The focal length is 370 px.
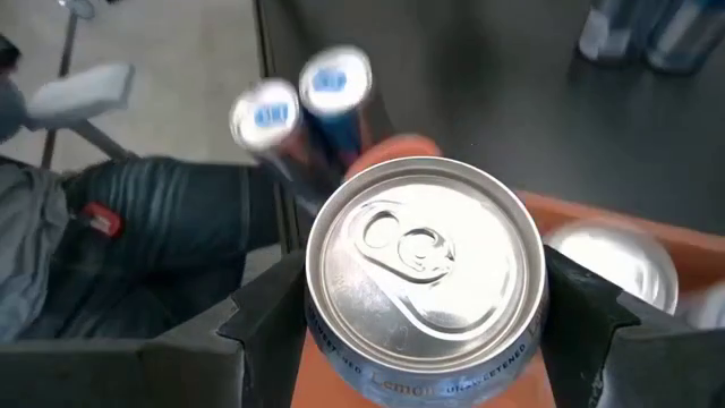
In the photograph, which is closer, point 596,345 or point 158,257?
point 596,345

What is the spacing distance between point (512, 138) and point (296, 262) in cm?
30.9

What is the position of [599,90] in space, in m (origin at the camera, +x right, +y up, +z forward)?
(0.220, 0.110, 0.347)

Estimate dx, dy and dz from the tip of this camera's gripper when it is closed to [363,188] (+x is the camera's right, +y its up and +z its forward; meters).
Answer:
(-0.012, 0.023, -0.012)

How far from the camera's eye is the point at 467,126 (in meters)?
0.369

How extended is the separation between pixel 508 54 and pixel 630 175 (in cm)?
17.5

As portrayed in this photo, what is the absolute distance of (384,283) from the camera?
8.5 cm

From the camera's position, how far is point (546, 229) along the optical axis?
0.237m

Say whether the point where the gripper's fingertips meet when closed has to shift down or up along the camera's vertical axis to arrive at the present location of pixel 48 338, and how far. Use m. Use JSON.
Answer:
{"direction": "down", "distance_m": 0.175}

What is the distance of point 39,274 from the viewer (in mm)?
546

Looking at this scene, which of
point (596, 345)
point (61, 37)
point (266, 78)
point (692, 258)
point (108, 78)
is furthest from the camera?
point (61, 37)

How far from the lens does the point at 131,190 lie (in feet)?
2.244

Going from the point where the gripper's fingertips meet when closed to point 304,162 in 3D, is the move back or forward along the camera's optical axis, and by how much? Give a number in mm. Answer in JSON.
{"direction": "forward", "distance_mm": 163}

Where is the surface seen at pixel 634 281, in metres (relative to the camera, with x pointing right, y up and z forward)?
(0.124, -0.035, 0.169)

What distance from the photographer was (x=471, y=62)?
40.1 centimetres

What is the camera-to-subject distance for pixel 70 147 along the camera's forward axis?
1765 mm

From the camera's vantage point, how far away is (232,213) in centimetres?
74.2

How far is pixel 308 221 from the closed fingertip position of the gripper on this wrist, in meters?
0.257

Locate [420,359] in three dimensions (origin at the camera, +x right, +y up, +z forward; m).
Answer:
(0.011, -0.032, 0.076)

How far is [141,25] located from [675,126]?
2658mm

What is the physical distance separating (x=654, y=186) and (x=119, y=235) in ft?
2.537

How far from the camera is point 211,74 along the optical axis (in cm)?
181.2

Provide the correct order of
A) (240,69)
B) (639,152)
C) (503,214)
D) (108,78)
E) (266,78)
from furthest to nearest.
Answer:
(240,69) → (108,78) → (266,78) → (639,152) → (503,214)

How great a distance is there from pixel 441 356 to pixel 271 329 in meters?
0.035

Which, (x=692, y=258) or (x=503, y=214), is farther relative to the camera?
(x=692, y=258)

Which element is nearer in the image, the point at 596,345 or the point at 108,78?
the point at 596,345

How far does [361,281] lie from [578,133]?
32.7cm
